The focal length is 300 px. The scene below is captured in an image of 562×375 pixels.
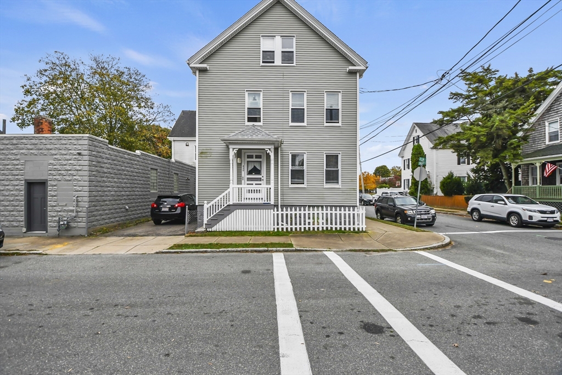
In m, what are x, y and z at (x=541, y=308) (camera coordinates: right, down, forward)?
(4.09, 1.90, 4.73)

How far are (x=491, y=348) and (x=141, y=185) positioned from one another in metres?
17.8

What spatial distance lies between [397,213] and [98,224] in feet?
49.5

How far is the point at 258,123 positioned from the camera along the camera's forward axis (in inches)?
608

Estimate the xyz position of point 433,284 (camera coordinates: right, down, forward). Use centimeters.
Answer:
(301, 190, 594)

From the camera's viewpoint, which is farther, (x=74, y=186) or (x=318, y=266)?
(x=74, y=186)

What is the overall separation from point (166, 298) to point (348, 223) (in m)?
9.18

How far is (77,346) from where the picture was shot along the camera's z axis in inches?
142

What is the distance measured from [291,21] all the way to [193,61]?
5.49 meters

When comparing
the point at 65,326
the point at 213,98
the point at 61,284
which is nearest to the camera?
the point at 65,326

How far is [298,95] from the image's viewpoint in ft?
51.3

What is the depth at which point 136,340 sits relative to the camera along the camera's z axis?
3.77 metres

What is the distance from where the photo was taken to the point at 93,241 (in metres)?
11.1

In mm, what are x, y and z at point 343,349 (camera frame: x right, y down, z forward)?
(731, 1883, 3512)

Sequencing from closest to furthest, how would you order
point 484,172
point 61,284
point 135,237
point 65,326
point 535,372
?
point 535,372 → point 65,326 → point 61,284 → point 135,237 → point 484,172

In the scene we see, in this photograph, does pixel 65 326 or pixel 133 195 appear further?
pixel 133 195

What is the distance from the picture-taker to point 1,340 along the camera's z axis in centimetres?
378

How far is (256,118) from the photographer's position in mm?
15469

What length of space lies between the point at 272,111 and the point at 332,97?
3233 millimetres

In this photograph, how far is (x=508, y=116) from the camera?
2083 centimetres

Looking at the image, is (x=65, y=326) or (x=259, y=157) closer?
(x=65, y=326)

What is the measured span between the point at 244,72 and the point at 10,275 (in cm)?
1244

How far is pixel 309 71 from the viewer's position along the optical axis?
51.1 ft
